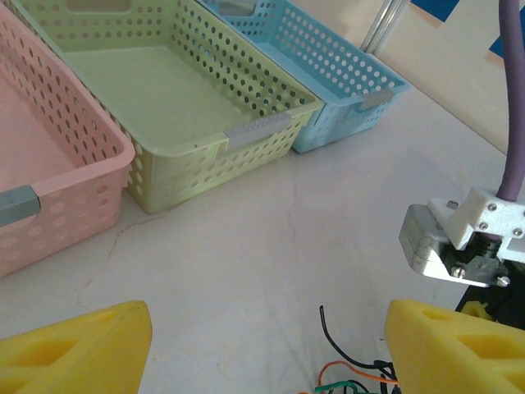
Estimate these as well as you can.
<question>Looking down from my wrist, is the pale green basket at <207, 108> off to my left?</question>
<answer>Yes</answer>
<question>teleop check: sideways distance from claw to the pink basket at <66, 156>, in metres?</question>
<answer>left 0.179</answer>
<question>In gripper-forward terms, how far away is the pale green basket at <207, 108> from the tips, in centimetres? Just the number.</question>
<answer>34.6</answer>
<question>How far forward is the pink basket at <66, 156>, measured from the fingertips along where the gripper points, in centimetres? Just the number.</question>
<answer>20.4</answer>
